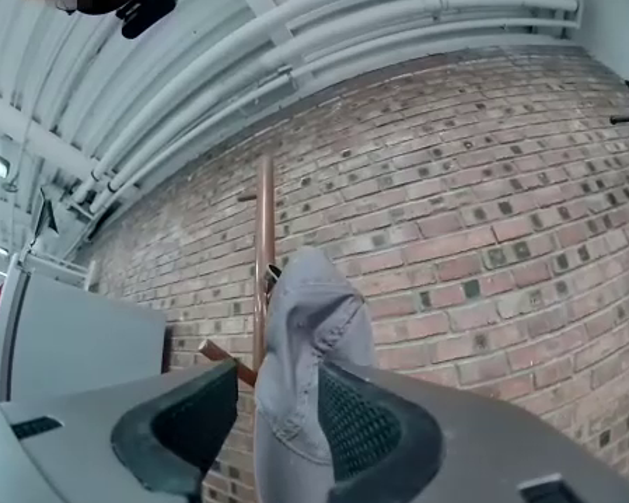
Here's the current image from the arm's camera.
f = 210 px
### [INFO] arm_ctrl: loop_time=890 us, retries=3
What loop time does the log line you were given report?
The log line reports a loop time of 890 us.

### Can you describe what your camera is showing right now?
A grey fabric item that looks like a cap hangs on a brown wooden stand between my gripper's fingers, with a brick wall behind it and white pipes overhead.

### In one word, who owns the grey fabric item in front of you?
Unknown

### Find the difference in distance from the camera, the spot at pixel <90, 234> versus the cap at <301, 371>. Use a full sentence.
The depth gap between the cap at <301, 371> and the farther spot at pixel <90, 234> is 59.9 inches.

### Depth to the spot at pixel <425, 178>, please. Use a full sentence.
Relative to the camera, the spot at pixel <425, 178> sits at a depth of 23.6 inches.

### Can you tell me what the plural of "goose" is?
The plural of "goose" is "geese".

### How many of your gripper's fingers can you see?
Two fingers

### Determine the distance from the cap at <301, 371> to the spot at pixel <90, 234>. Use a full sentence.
The straight-line distance between the cap at <301, 371> and the spot at pixel <90, 234> is 121.0 inches.

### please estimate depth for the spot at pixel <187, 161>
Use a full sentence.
In this image, the depth of the spot at pixel <187, 161> is roughly 49.6 inches.

